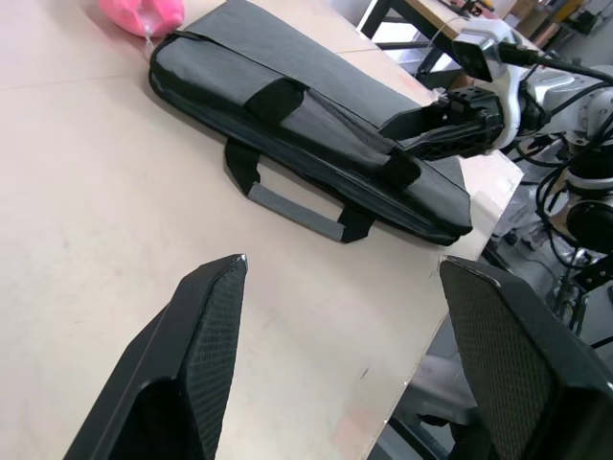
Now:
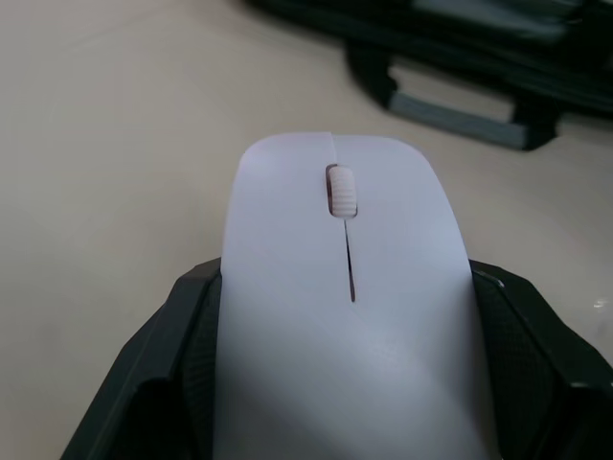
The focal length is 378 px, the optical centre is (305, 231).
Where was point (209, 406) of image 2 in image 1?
on the gripper
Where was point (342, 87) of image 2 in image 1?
[216, 173]
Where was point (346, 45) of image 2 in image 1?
[226, 142]
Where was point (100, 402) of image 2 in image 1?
on the gripper
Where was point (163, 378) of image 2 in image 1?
on the gripper
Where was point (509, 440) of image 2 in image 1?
on the gripper
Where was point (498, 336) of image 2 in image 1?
on the gripper
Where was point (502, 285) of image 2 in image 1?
on the gripper
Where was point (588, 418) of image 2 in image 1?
on the gripper
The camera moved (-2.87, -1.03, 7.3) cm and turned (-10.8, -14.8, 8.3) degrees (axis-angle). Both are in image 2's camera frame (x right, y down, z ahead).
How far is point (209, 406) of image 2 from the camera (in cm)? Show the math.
In image 1: it moves with the camera, so can't triangulate
Depth by eye ≈ 6.5 cm
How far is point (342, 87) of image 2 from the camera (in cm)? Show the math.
In image 1: (216, 173)
Lens distortion: small
Corrected for the turn = (216, 173) rotated by (10.8, 14.8, -8.3) degrees = (301, 107)
Parallax in x = 301 − 342 = -41 px
Pixels from centre = 301 − 305 = -4 px
Depth = (focal length × move right − pixels from centre × move ahead) ÷ parallax = (378 × (-2.87) − (-4) × 7.3) ÷ (-41) = (-1084.86 − (-29.2)) ÷ (-41) = -1055.66 ÷ (-41) = 25.7 cm
